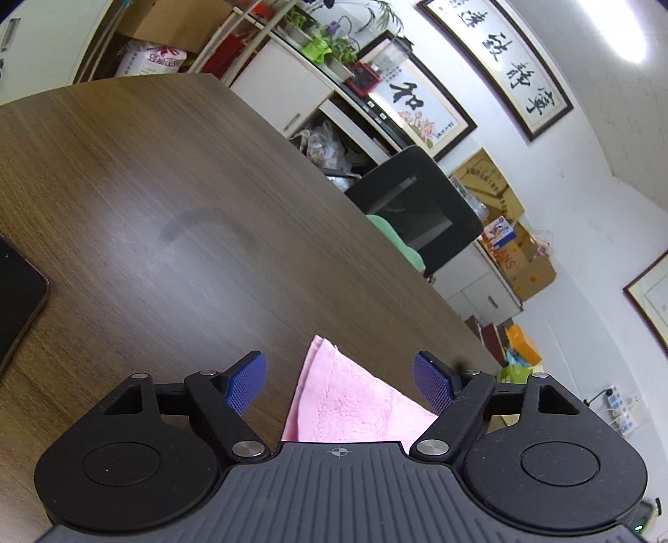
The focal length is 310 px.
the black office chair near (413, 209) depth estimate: 1.10 meters
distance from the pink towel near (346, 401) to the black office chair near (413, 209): 0.97 meters
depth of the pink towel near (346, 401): 0.24 meters
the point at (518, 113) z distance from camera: 1.52 meters
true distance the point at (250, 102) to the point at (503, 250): 1.70 meters
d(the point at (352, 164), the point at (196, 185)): 1.36 meters
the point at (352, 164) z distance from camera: 1.50 meters
